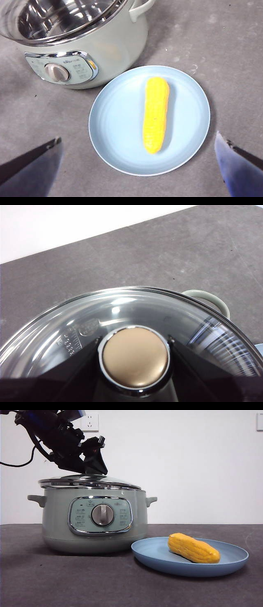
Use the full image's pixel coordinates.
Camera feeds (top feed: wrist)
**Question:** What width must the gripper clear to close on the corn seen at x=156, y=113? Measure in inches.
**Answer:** 1.4in

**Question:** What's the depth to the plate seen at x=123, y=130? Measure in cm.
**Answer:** 37.3cm

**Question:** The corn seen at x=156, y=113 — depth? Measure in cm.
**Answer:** 34.4cm

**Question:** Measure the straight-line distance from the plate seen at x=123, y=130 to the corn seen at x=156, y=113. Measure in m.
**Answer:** 0.069m

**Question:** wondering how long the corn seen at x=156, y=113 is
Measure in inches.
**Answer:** 5.1in

